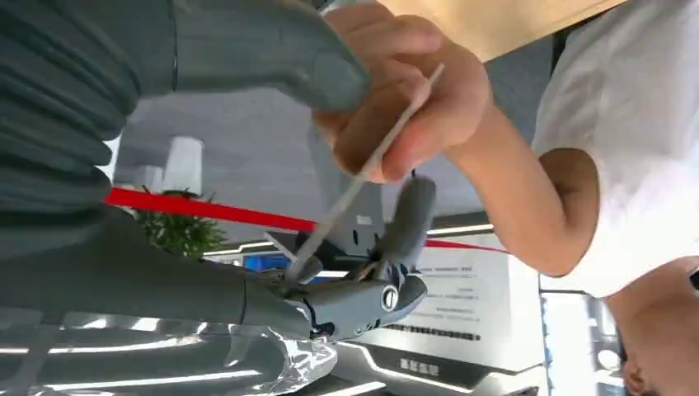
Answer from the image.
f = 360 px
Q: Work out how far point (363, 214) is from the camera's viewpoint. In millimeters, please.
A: Approximately 1251 mm.
